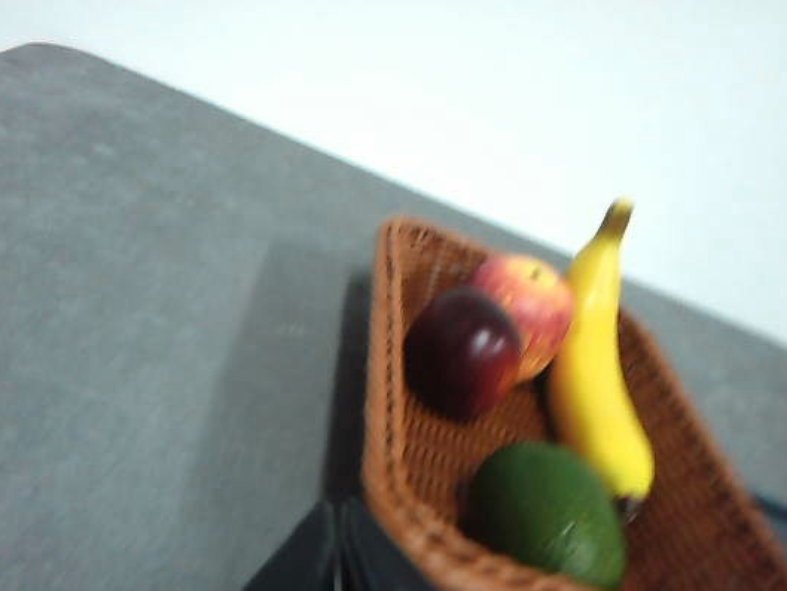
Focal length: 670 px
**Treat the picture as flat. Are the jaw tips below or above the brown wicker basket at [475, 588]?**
The jaw tips appear above the brown wicker basket at [475, 588] in the picture.

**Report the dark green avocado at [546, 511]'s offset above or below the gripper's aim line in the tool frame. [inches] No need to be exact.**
For the arm to point straight at the dark green avocado at [546, 511], its up/down shift in gripper coordinates is 3 in down.

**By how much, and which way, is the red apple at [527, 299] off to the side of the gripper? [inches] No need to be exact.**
Roughly 4 in right for the red apple at [527, 299].

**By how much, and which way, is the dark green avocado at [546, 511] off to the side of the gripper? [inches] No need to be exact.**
Roughly 3 in right for the dark green avocado at [546, 511].

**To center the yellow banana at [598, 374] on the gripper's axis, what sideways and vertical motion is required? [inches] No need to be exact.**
Aligning the claw with the yellow banana at [598, 374] in the gripper's frame takes 6 in right and 3 in down.

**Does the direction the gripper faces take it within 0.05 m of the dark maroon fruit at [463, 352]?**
no

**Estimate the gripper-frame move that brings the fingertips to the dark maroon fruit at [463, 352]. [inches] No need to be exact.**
Measured from the fingertips in gripper coordinates, the dark maroon fruit at [463, 352] lies 2 in right, 2 in down and 9 in forward.

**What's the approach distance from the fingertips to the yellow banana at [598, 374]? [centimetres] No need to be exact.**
Around 25 cm forward.

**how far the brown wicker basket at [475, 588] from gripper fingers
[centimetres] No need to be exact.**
Distance is 11 cm.

